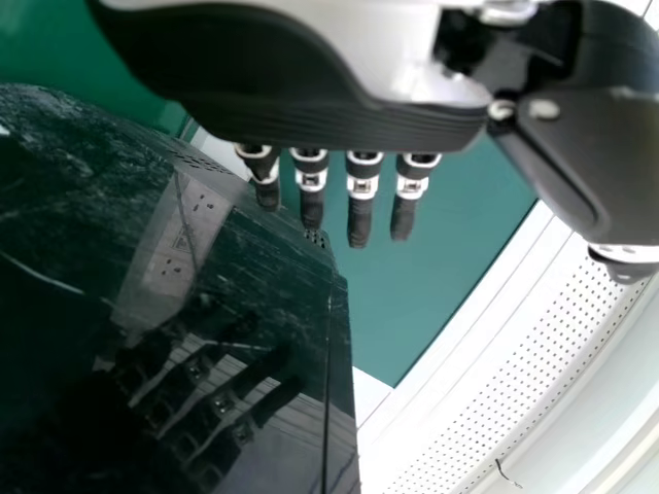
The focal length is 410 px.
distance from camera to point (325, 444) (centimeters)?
12.3 cm

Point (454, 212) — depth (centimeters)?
70.6 cm

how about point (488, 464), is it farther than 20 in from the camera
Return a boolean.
true

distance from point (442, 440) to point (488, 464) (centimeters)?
14.8 cm

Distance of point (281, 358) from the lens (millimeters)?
155 mm

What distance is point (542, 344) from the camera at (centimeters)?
74.7 cm

